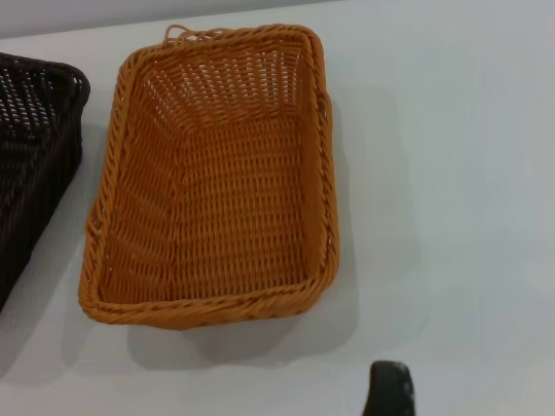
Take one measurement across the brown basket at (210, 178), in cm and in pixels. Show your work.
Real size ≈ 18.6 cm
Opposite edges: (101, 177), (334, 177)
Apparent size = 334 - 101 = 233 px
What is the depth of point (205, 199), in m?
0.56
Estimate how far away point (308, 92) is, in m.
0.55
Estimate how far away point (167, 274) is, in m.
0.53
